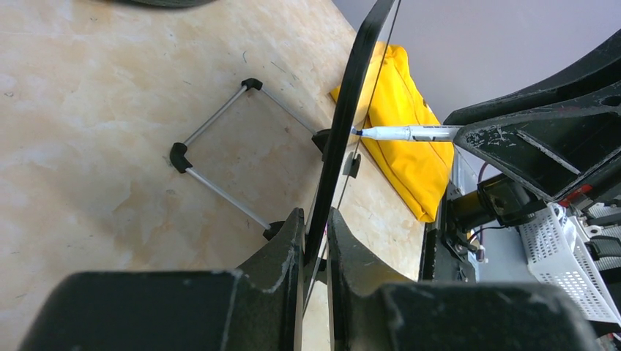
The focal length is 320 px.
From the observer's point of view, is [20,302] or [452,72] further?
[452,72]

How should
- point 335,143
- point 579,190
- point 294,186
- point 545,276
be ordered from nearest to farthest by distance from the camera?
point 335,143 → point 579,190 → point 294,186 → point 545,276

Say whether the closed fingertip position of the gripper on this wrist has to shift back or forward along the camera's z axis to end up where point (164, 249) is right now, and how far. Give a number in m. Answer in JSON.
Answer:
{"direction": "forward", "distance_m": 0.064}

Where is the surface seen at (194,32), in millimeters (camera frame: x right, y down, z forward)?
(-127, -150, 330)

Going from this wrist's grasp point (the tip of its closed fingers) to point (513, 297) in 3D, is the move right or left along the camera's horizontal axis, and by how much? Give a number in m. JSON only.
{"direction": "right", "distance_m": 0.021}

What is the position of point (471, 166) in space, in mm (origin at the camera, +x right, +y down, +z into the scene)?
(423, -25, 851)

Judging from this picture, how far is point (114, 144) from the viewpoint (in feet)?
0.72

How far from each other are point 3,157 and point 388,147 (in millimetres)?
408

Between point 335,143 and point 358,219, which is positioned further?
point 358,219

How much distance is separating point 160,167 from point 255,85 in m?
0.16

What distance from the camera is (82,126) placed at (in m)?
0.21

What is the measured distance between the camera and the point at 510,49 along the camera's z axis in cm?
68.4

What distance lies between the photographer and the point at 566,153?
7.66 inches

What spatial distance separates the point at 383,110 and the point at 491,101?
0.27 m

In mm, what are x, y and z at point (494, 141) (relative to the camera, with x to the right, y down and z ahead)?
(107, -21, 188)

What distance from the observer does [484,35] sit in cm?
68.8

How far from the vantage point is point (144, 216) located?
0.701 feet

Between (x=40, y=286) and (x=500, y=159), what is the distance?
270 millimetres

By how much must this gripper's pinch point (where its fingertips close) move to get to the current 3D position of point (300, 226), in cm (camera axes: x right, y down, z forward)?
(-0.6, 0.0, -2.7)

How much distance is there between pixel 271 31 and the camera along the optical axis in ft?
1.46

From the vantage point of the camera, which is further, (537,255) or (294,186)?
(537,255)

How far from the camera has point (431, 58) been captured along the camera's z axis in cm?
75.0

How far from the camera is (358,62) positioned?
3.32 inches

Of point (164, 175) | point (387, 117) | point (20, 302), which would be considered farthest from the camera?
point (387, 117)

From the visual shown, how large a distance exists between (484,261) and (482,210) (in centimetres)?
12.9

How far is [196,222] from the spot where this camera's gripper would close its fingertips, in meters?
0.13

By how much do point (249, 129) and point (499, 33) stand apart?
2.100 ft
